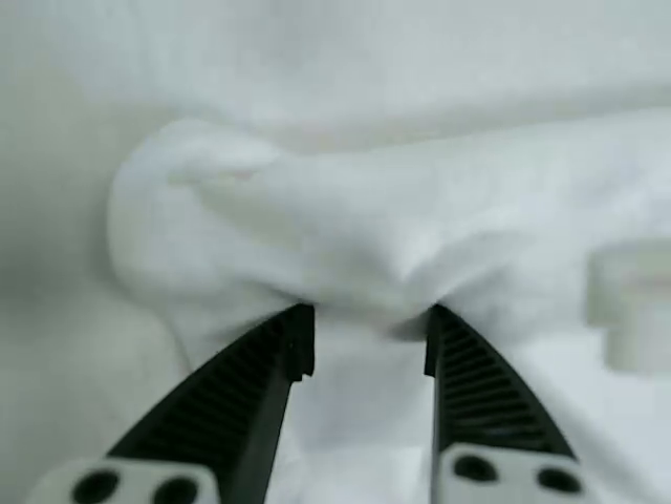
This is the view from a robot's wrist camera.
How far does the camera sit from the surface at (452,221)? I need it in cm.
12.4 cm
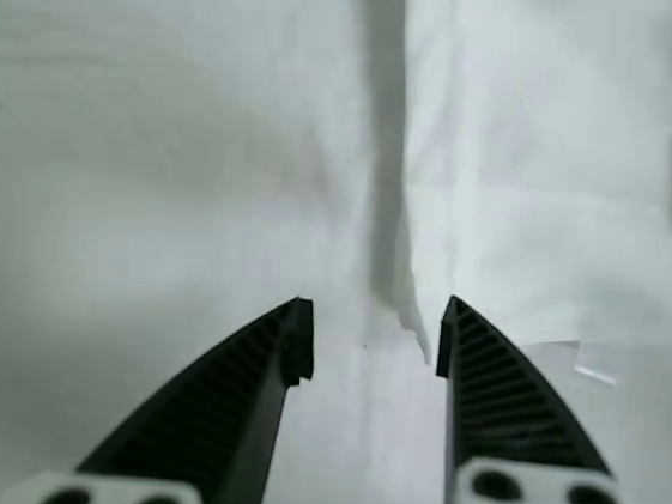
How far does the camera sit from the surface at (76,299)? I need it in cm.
17.1 cm
